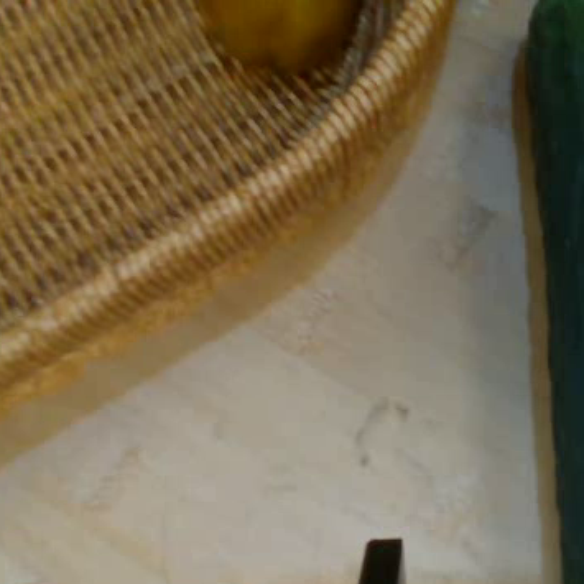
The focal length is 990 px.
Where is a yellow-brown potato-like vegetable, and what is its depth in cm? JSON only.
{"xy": [295, 37], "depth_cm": 30.0}
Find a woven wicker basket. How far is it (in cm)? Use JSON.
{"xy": [97, 163], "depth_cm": 32.5}
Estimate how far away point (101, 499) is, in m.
0.304
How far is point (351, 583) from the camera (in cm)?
28.8
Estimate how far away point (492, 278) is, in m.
0.308
